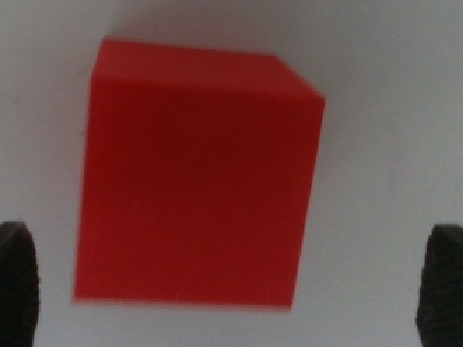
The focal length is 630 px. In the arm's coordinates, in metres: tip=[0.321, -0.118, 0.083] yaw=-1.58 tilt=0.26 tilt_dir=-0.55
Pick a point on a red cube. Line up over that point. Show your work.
Red cube: pixel (204, 115)
Going straight down, the gripper lands at: (212, 243)
Offset right in the picture ≈ -0.002 m
Offset up in the picture ≈ 0.028 m
Picture right, in the arm's axes = (cos(yaw), sin(yaw)) = (cos(-1.58), sin(-1.58)) = (-0.009, -1.000)
Picture up, in the arm's axes = (-sin(yaw), cos(yaw)) = (1.000, -0.009)
Move = offset right * picture right + offset up * picture up = -0.002 * (-0.009, -1.000) + 0.028 * (1.000, -0.009) = (0.028, 0.002) m
New position = tip + move = (0.321, -0.118) + (0.028, 0.002) = (0.349, -0.116) m
Distance to move = sqrt(0.028^2 + 0.002^2) = 0.028 m
Lined up before moving (within 0.02 m)? 0.028 >= 0.02, so no
